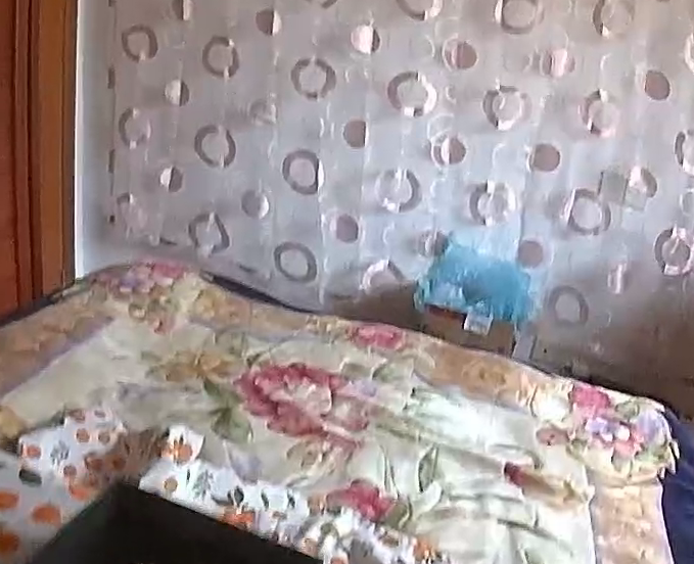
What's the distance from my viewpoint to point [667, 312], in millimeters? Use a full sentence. The depth of point [667, 312] is 1917 mm.
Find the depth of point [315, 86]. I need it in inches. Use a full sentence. Looking through the camera, point [315, 86] is about 80.3 in away.
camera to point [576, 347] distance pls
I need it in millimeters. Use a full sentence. Point [576, 347] has a depth from the camera of 2025 mm.
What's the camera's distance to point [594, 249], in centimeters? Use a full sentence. The distance between the lens and point [594, 249] is 196.3 cm.
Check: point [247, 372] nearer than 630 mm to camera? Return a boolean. False
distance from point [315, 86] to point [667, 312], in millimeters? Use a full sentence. The direct distance between point [315, 86] and point [667, 312] works out to 1349 mm.
